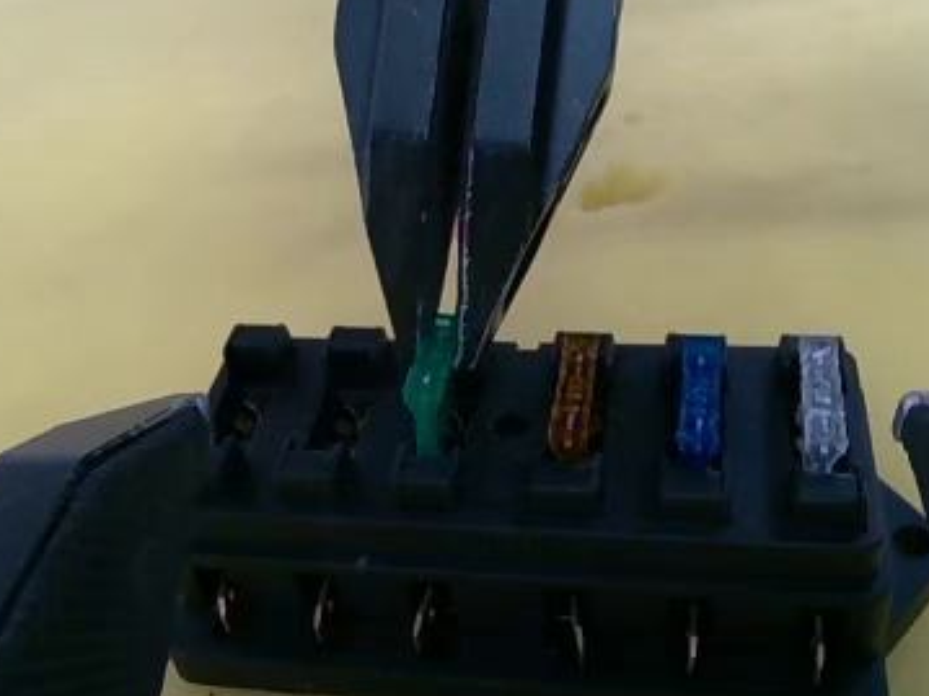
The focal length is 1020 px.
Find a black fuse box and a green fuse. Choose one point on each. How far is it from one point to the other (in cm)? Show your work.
Black fuse box: at (736, 591), depth ≈ 11.8 cm
Green fuse: at (425, 386), depth ≈ 12.7 cm
Difference in the image plane ≈ 4.3 cm
Depth difference = 12.7 - 11.8 = 0.9 cm
Total distance = sqrt(difference in the image plane^2 + depth difference^2) = sqrt(4.3^2 + 0.9^2) = 4.4 cm
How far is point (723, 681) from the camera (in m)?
0.124
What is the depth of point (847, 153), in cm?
23.2
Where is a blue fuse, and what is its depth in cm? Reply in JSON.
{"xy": [702, 348], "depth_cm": 13.7}
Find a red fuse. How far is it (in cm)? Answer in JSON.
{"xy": [575, 423], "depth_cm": 12.8}
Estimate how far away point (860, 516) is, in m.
0.116
